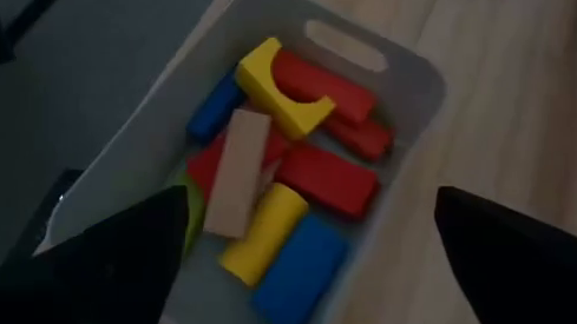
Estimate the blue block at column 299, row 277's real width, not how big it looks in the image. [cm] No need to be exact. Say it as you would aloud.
three centimetres
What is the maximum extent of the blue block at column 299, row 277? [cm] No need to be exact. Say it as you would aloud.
six centimetres
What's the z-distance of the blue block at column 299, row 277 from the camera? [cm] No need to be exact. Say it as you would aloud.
twenty-one centimetres
